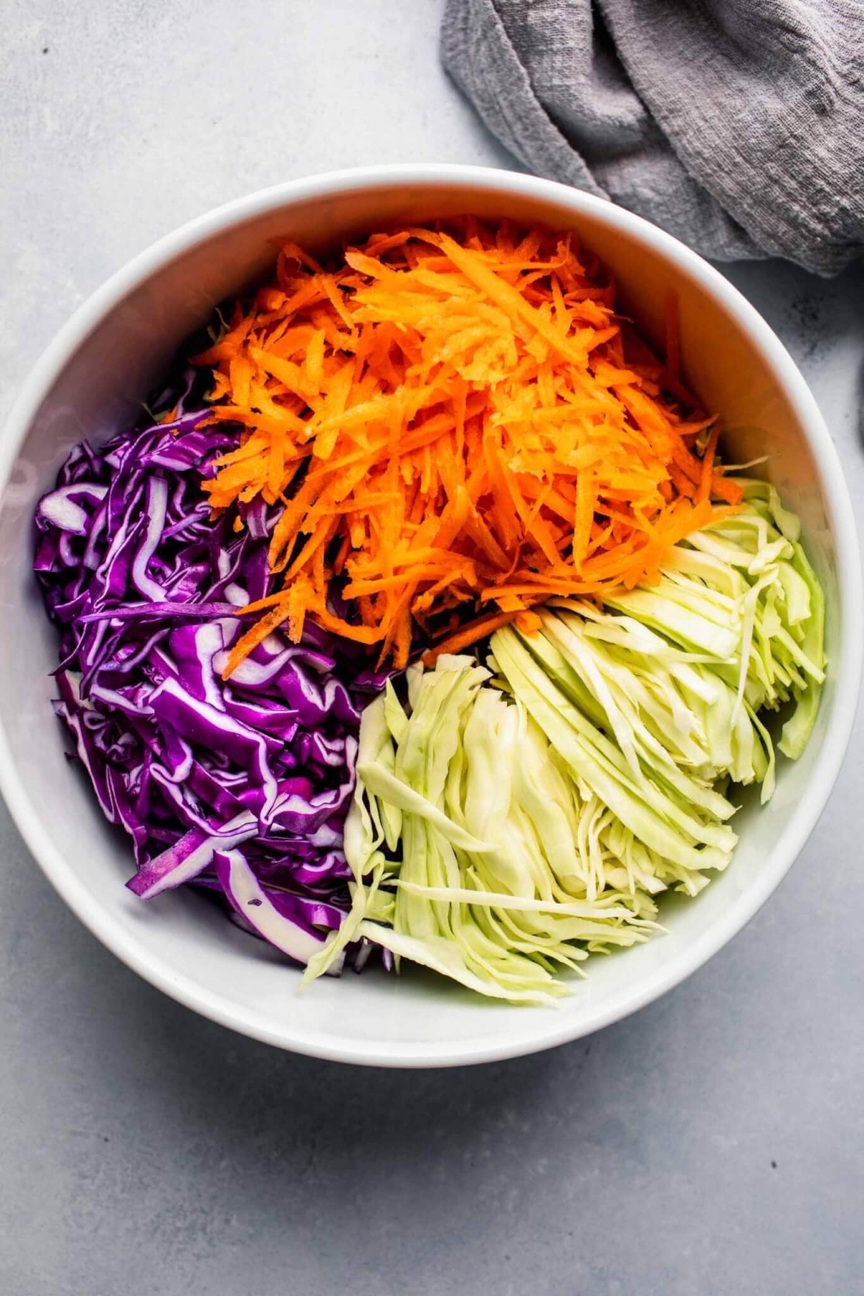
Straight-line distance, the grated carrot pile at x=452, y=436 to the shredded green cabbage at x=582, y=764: 0.110 m.
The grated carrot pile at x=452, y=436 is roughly 0.152 m across.
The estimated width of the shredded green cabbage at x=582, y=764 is 0.099 m.
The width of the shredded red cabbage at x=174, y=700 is 0.092 m.
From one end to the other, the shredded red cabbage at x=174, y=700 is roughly 0.174 m.
